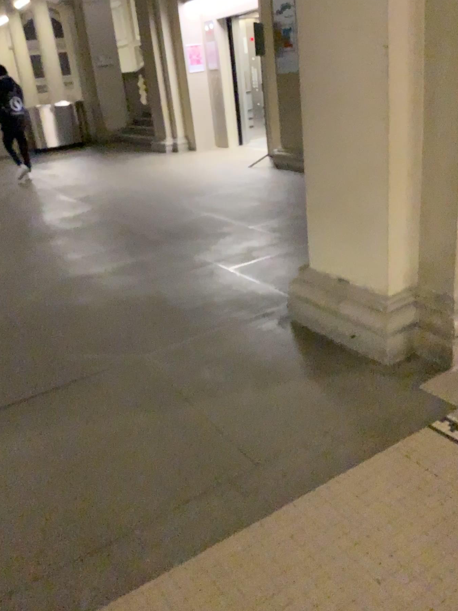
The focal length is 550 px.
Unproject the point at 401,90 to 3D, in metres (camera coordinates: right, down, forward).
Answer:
(0.68, -0.84, 2.13)

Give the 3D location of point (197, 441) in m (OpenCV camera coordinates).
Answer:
(-0.12, 0.52, 2.11)

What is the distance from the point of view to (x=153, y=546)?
165cm

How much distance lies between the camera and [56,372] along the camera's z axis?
8.94ft

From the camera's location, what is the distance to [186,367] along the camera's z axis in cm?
264

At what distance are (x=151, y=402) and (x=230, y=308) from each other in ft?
3.25

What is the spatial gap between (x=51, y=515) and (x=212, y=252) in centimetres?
270

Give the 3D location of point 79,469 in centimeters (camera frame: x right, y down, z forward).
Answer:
(-55, 60, 202)

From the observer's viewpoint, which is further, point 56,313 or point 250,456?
point 56,313

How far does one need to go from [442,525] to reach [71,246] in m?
3.94

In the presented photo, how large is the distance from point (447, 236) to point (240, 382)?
1088mm

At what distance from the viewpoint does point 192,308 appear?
10.8 ft

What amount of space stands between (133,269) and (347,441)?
2.47 m

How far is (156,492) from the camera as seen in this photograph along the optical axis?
1865 millimetres

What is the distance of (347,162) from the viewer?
7.86ft

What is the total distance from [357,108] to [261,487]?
153 centimetres

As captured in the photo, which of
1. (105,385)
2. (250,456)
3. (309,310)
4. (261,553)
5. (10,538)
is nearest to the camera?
(261,553)

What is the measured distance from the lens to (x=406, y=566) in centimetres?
147

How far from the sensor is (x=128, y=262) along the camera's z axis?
4240 mm

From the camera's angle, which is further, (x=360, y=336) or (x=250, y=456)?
(x=360, y=336)

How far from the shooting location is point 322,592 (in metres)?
1.44

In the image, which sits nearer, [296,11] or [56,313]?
[296,11]

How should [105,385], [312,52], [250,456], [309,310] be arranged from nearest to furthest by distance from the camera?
[250,456]
[312,52]
[105,385]
[309,310]
